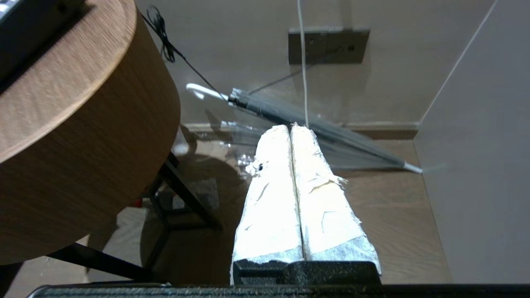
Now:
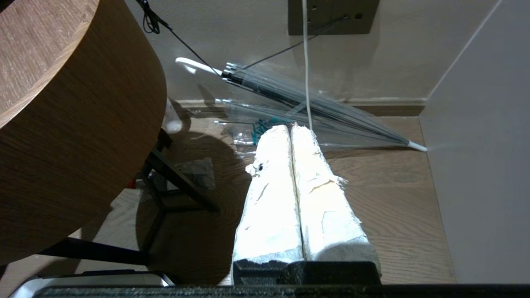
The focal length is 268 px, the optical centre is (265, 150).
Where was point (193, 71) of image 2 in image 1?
[202, 97]
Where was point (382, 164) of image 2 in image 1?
[379, 184]
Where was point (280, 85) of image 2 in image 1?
[281, 110]
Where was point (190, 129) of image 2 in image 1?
[196, 151]
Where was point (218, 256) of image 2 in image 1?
[220, 275]
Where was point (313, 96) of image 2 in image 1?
[312, 120]
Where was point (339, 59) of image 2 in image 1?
[335, 86]
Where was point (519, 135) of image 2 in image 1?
[500, 152]
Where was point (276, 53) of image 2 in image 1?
[278, 81]
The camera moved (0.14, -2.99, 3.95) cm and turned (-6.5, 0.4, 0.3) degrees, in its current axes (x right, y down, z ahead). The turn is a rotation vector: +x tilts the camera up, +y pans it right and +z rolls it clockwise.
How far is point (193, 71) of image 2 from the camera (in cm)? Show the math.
In image 1: (202, 97)
Lens distortion: small
Without the rotation = (202, 97) rotated by (6.5, -0.4, -0.3) degrees = (198, 65)
Shift in y = 65 - 71 = -6 px, too small to triangulate
Depth by eye ≈ 69.5 cm
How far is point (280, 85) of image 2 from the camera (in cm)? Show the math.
In image 1: (281, 110)
Lens distortion: small
Without the rotation = (281, 110) rotated by (6.5, -0.4, -0.3) degrees = (279, 78)
Shift in y = 78 - 85 = -7 px, too small to triangulate
Depth by eye ≈ 67.2 cm
